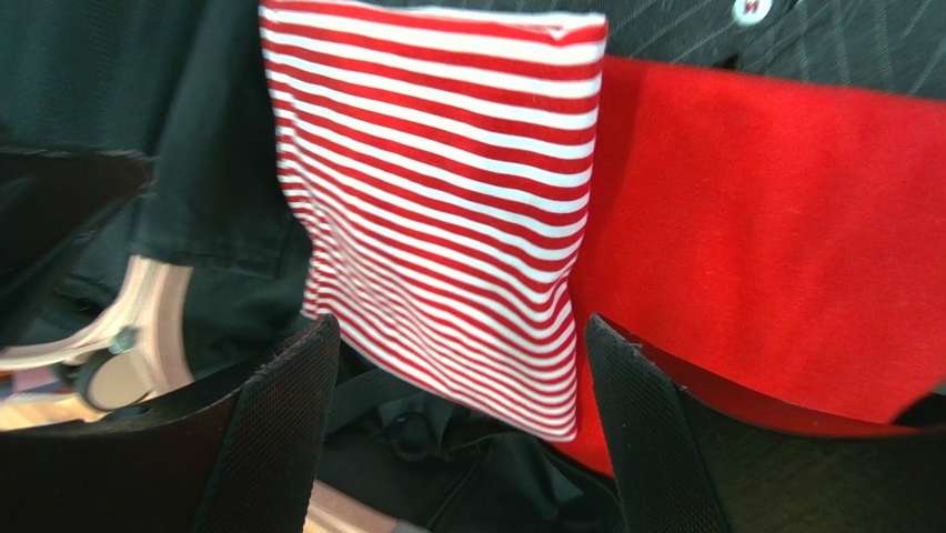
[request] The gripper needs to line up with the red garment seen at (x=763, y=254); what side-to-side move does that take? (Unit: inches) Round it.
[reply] right: 5
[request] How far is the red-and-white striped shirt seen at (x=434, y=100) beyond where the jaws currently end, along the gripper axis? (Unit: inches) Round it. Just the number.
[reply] 3
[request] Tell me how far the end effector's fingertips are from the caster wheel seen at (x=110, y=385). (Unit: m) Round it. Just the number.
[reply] 0.32
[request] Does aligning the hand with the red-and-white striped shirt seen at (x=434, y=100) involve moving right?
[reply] Nope
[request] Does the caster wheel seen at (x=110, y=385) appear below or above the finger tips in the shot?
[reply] Below
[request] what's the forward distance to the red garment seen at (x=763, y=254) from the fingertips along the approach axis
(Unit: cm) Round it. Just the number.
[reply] 4
